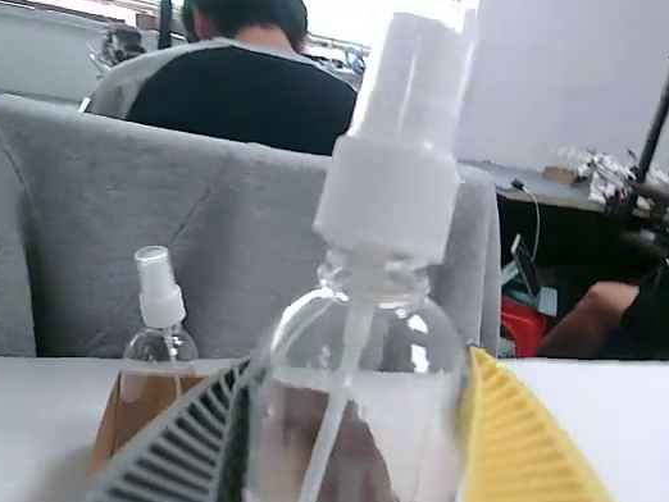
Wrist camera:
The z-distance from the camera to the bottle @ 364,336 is 0.10 m.
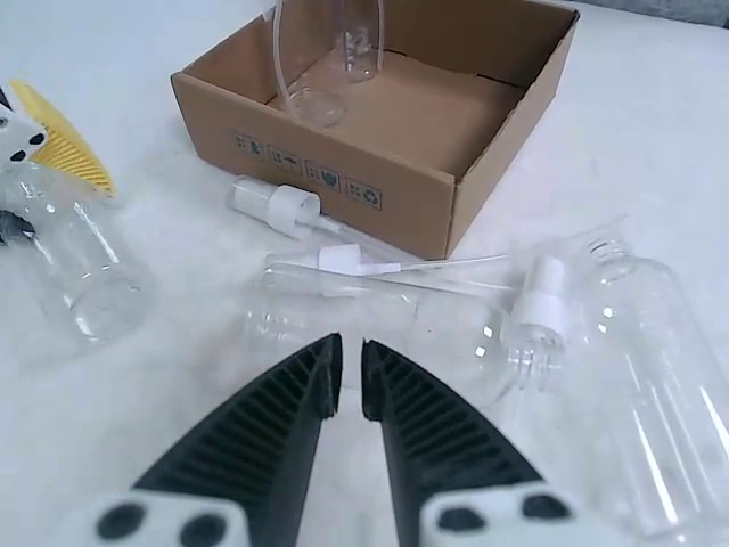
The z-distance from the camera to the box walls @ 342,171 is 0.23 m.
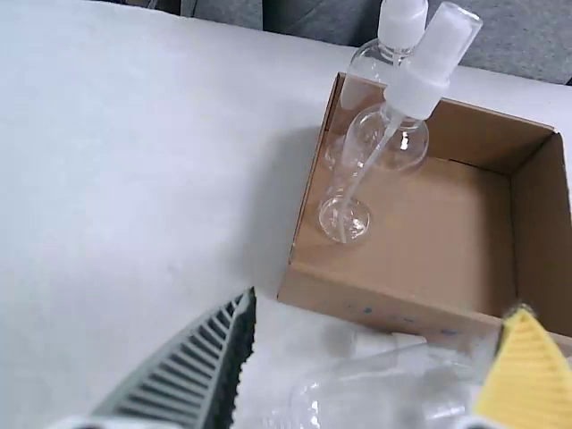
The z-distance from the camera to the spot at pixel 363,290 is 0.19 m.
